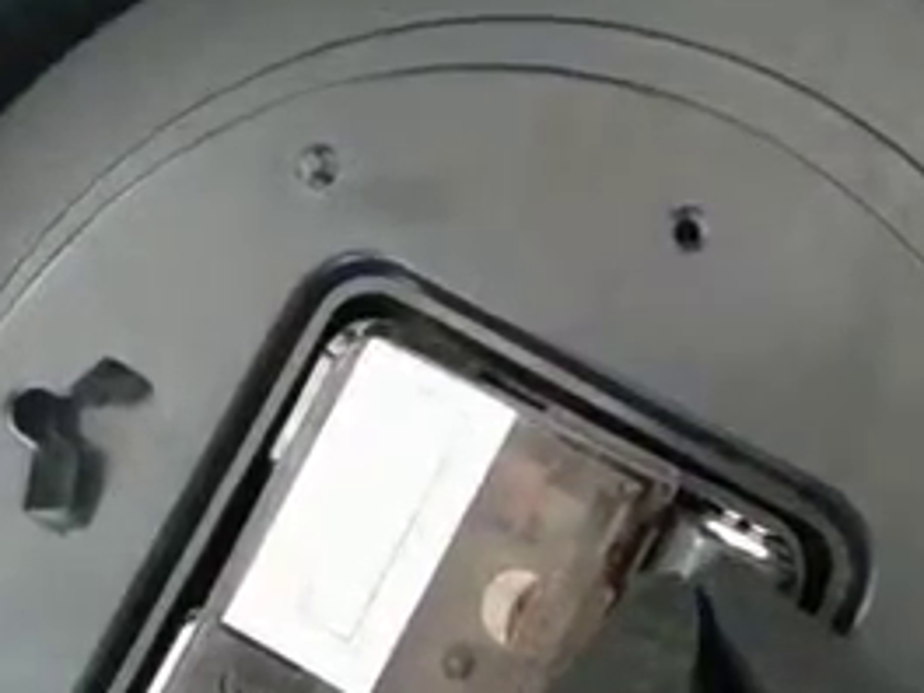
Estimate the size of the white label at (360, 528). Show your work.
True span ≈ 3.5 cm
Edge pixels: (291, 661), (443, 373)
Span in the image = √((443 - 291)² + (661 - 373)²) = 326 px
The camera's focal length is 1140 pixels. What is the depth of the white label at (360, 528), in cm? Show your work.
Depth = focal length · true span / span in the image = 1140 · 3.5 / 326 = 12.2 cm
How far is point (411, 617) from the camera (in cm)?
11.9
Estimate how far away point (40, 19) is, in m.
0.126
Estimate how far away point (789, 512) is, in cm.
12.1
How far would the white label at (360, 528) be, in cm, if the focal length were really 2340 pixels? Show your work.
Depth = focal length · true span / span in the image = 2340 · 3.5 / 326 = 25.1 cm
